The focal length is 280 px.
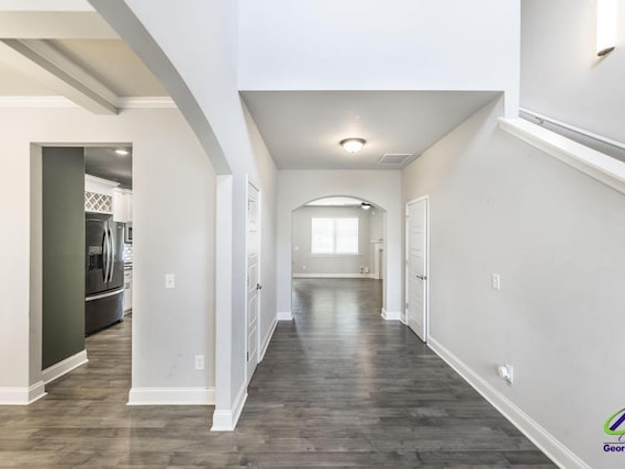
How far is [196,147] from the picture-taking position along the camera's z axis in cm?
261

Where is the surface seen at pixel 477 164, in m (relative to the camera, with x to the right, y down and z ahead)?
(1.64, -0.70, 2.79)

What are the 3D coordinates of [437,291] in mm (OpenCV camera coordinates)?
(1634, 743, 3666)

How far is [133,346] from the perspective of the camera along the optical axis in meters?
2.57

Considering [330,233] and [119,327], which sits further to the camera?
[330,233]

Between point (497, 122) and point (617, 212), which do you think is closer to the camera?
point (617, 212)

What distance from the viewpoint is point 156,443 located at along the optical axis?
207cm

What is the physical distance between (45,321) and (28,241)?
2.81ft

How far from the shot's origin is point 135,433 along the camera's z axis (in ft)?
7.16

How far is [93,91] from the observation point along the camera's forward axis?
228 cm

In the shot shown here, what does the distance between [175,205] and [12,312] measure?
68.0 inches

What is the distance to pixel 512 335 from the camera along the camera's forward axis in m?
2.28

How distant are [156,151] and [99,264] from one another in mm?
2685

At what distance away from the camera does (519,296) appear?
2.22 metres

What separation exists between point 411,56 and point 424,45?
5.6 inches

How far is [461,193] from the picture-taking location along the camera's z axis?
3078 mm

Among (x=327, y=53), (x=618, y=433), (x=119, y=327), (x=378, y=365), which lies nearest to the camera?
(x=618, y=433)

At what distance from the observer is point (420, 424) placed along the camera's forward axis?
7.26 ft

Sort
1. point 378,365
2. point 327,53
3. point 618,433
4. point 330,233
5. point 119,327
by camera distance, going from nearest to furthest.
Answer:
point 618,433
point 327,53
point 378,365
point 119,327
point 330,233

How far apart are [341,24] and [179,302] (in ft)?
9.27

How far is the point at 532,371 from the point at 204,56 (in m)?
3.13

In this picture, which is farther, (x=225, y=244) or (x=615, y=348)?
(x=225, y=244)

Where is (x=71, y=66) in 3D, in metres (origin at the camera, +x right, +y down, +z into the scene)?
(-1.70, -1.19, 2.06)
